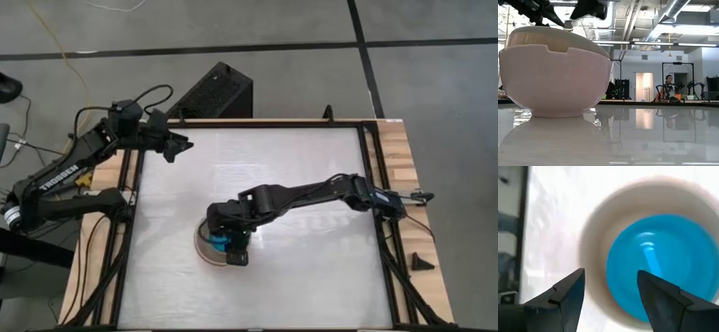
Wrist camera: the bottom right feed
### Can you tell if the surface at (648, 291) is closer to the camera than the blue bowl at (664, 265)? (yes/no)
Yes

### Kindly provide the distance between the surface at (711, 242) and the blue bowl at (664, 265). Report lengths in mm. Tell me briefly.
As the crow flies, the surface at (711, 242) to the blue bowl at (664, 265) is 61 mm.

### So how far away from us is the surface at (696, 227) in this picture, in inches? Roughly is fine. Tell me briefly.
From the lens, the surface at (696, 227) is about 7 in away.

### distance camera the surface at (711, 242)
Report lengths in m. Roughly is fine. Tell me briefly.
Along the camera's viewing axis, the surface at (711, 242) is 0.19 m out.

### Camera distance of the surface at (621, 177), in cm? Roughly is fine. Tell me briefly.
From where the picture was taken, the surface at (621, 177) is about 31 cm away.

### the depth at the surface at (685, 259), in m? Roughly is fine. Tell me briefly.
In this image, the depth of the surface at (685, 259) is roughly 0.20 m.

